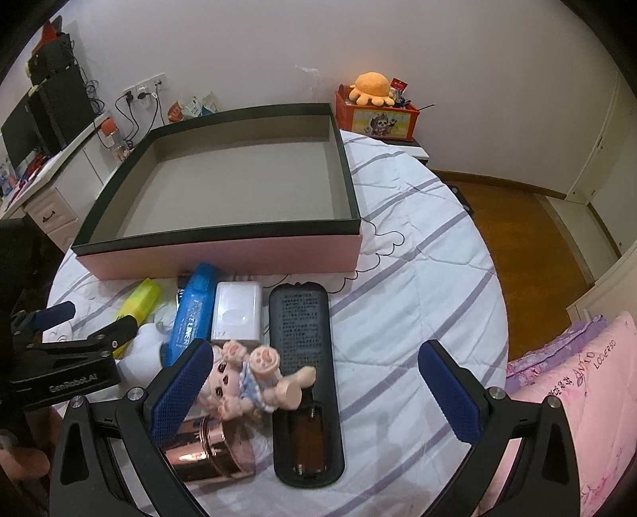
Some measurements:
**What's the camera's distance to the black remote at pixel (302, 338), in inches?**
6.6 in

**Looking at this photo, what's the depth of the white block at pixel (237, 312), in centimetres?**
17.1 cm

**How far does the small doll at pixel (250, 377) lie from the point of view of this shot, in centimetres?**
12.3 cm

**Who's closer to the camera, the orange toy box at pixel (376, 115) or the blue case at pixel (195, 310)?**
The blue case

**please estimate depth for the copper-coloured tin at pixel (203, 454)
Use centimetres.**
9.9 cm

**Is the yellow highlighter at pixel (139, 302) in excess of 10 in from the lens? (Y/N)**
N

